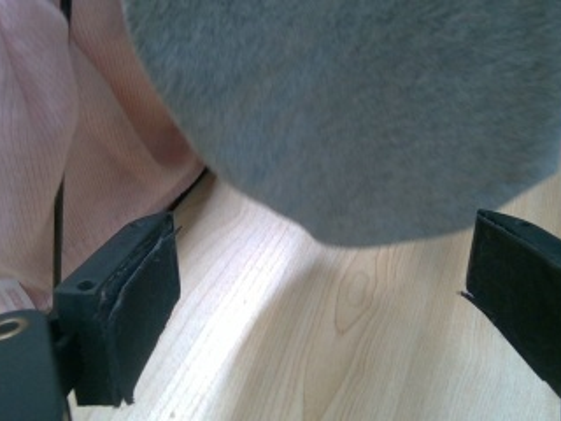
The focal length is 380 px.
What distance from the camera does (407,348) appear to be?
22.6cm

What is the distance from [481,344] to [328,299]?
3.83 inches

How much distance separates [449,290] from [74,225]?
0.227m

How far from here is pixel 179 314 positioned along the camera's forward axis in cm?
22.3

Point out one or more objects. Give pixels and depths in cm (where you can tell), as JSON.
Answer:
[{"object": "fuzzy grey cloth", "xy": [367, 113]}, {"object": "pink ribbed cloth", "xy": [7, 149], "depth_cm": 11.7}]

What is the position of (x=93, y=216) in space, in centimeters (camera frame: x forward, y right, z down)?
(19.1, -9.4, 0.3)

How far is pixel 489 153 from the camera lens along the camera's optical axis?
14.1cm

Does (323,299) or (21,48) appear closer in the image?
(21,48)

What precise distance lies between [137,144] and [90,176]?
0.028 metres

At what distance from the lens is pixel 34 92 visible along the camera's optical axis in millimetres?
111

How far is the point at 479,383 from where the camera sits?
219 mm

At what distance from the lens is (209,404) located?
0.198 metres

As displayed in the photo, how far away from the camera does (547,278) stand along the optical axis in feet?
0.235

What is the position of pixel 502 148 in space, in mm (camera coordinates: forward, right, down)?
(139, 82, -23)

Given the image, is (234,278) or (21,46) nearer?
(21,46)

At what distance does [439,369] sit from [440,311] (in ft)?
0.120

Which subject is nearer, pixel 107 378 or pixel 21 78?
pixel 107 378

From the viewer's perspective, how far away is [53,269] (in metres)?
0.181
